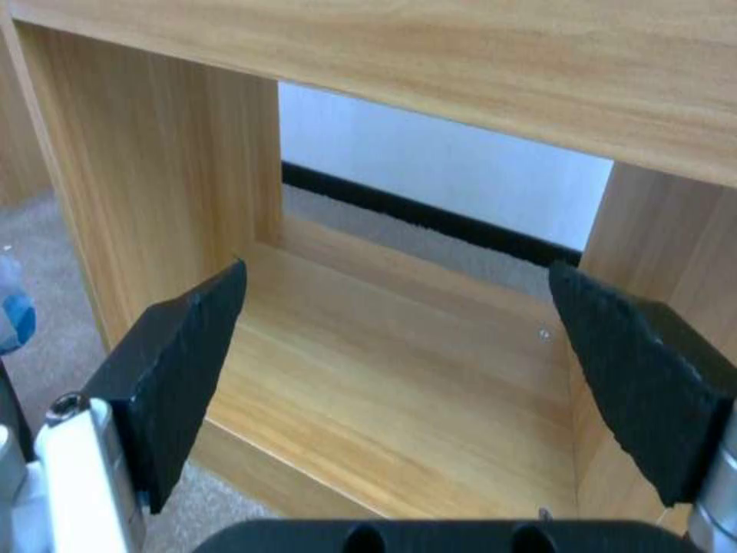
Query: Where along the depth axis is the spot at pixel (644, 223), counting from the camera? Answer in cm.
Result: 38.4
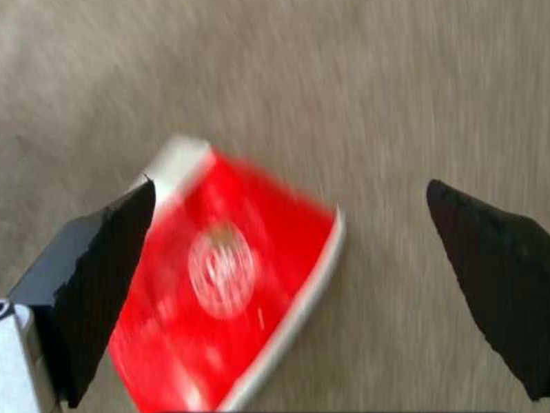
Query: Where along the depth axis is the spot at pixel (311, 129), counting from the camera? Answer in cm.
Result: 27.6
